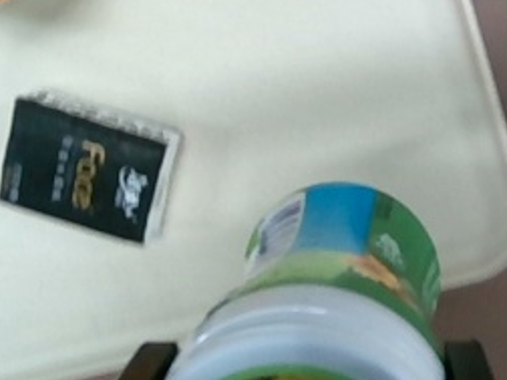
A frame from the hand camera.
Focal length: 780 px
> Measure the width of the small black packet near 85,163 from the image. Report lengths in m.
around 0.075 meters
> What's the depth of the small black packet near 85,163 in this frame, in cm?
around 35.1 centimeters
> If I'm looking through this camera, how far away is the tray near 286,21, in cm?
around 35.6 centimeters
